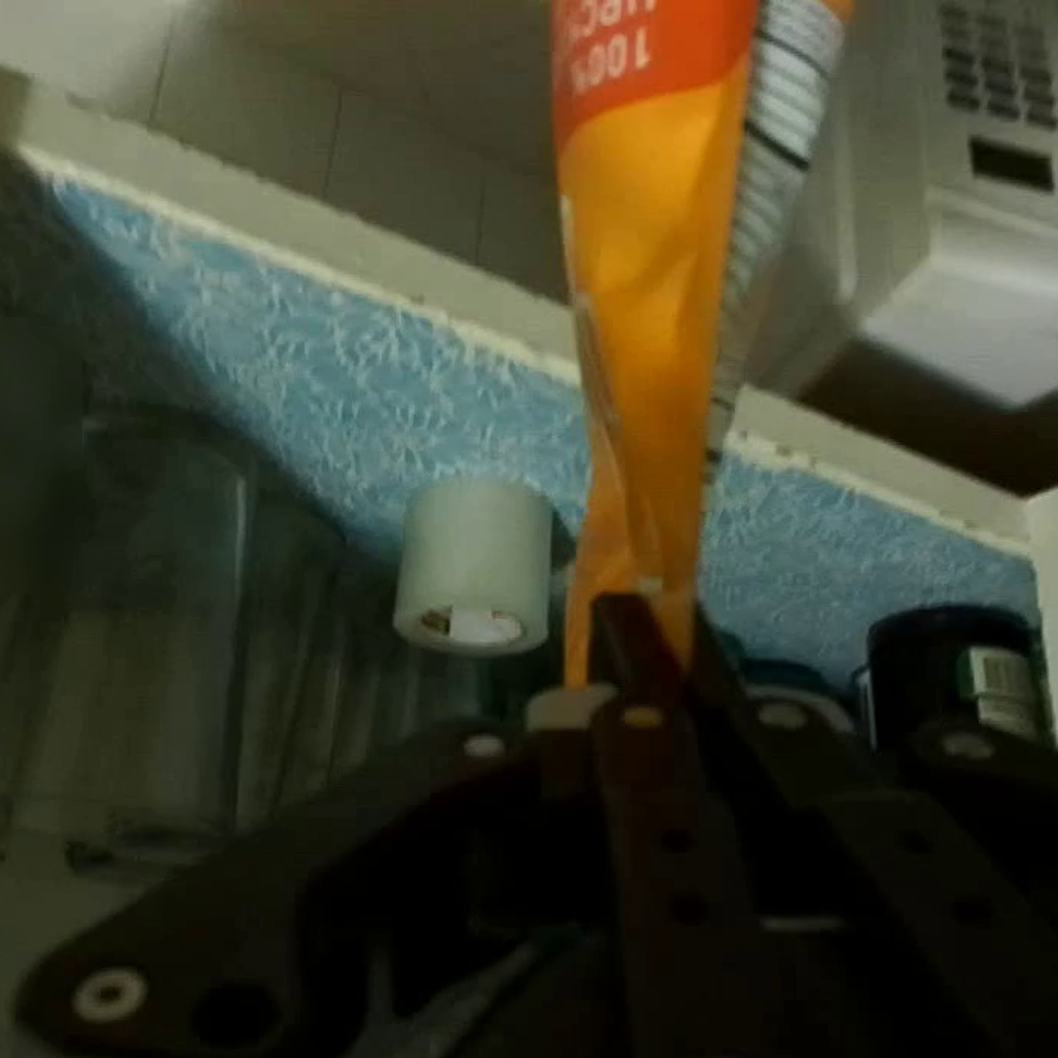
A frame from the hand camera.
Can you estimate how wide the tape roll actually is? Use a full sentence.
Answer: The real width of the tape roll is roughly 5.5 cm.
